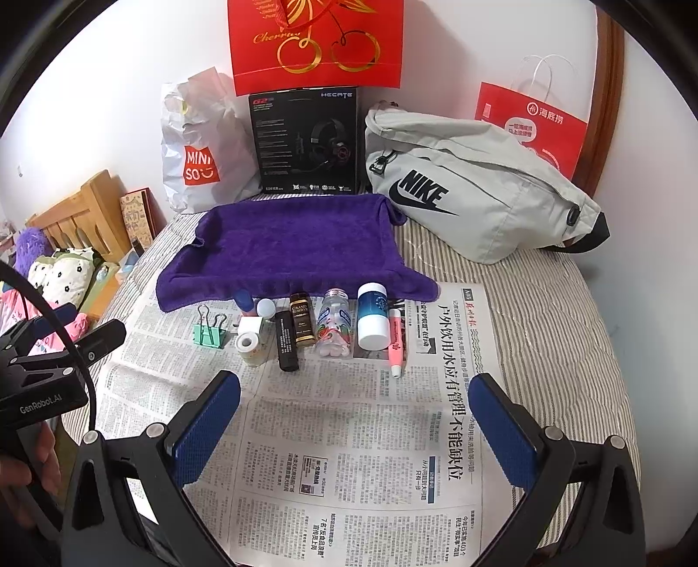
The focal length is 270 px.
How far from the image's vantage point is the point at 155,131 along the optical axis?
497 mm

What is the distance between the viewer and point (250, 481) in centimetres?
19.7

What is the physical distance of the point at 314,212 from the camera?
476 mm

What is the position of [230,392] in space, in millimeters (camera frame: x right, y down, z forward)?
(-51, 39, 96)

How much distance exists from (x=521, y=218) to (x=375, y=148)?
0.303 meters

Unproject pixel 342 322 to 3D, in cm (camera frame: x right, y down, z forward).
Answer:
(-1.4, 2.8, 29.4)

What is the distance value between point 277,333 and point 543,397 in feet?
1.108

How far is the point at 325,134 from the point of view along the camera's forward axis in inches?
17.35

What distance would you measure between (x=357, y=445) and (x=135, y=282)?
0.481m

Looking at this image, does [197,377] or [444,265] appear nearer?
[197,377]

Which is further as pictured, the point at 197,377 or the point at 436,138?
the point at 436,138

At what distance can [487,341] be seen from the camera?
30.3 centimetres

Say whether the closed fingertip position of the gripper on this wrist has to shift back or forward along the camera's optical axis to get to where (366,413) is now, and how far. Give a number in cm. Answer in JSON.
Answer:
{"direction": "forward", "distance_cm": 11.3}

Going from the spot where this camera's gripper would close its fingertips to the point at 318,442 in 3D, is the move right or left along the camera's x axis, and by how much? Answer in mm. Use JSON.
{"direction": "left", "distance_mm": 36}

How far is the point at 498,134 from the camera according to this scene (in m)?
0.316

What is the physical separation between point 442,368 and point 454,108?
51.7 cm

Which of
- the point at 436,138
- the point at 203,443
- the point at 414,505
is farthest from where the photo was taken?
the point at 436,138

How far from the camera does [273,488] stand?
0.195m

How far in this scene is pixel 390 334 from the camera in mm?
306

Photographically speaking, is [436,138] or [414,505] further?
[436,138]

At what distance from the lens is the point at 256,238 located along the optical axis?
0.440 m

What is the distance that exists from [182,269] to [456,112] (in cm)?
60.5

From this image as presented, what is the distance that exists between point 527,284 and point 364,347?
0.295m

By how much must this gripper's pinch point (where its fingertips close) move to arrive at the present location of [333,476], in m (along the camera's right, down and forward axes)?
(-0.021, 0.129, 0.078)

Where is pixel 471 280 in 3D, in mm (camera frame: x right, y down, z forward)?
(177, -26, 380)

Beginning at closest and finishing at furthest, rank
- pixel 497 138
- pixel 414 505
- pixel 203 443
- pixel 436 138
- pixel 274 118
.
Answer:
pixel 203 443, pixel 414 505, pixel 497 138, pixel 436 138, pixel 274 118

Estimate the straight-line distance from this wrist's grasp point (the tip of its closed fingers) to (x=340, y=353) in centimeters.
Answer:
16.5
